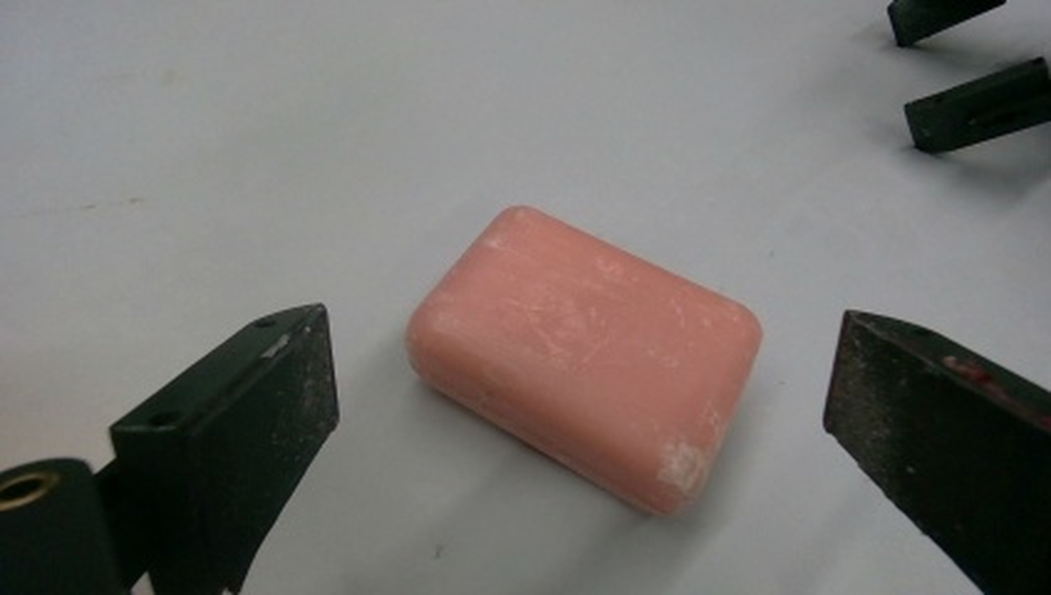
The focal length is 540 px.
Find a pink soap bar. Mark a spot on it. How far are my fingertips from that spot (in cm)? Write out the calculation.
Where the fingertips would meet: at (571, 333), depth ≈ 11.4 cm
Pink soap bar: at (593, 353), depth ≈ 12.2 cm
Forward = object depth − fingertip depth = 12.2 − 11.4 = 0.8 cm
Right of the fingertips ≈ 0.6 cm
Down from the fingertips ≈ 0.5 cm
Distance = √(forward² + right² + down²) = √(0.8² + 0.6² + 0.5²) = 1.1 cm
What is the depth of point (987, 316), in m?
0.169
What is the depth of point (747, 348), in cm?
12.7
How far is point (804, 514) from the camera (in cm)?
13.2
